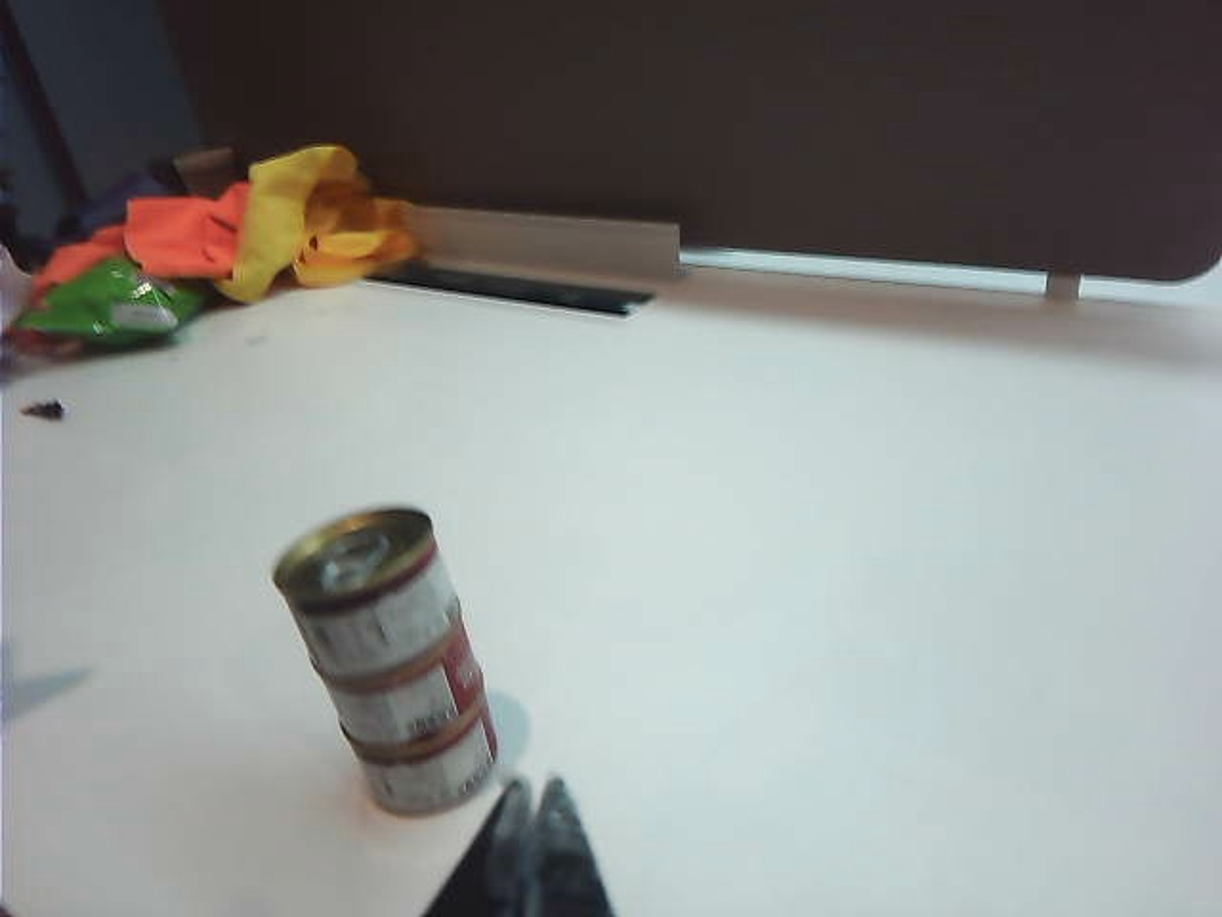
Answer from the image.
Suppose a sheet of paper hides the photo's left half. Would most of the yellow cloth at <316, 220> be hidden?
yes
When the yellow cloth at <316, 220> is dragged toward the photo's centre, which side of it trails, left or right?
left
